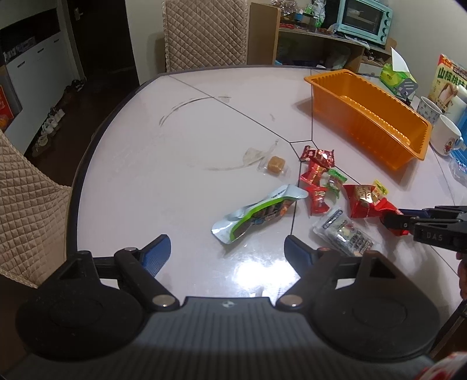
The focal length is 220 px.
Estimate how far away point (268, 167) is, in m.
0.30
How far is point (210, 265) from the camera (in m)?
0.23
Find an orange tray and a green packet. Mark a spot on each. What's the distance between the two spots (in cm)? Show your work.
Orange tray: at (370, 128), depth ≈ 32.1 cm
Green packet: at (252, 214), depth ≈ 22.4 cm
Difference in the image plane ≈ 26.5 cm
Depth difference = 32.1 - 22.4 = 9.7 cm
Distance = √(difference in the image plane² + depth difference²) = √(26.5² + 9.7²) = 28.2 cm
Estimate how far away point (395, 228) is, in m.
0.21
